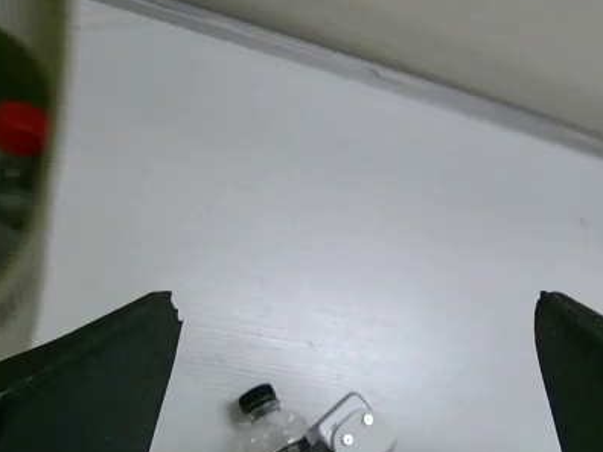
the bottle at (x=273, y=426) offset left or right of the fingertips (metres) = left: 0.09
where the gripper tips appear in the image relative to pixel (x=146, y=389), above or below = above
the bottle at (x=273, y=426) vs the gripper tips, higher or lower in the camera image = lower
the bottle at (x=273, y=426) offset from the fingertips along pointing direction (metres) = 0.12
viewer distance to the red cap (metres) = 0.33
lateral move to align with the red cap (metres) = left: 0.20
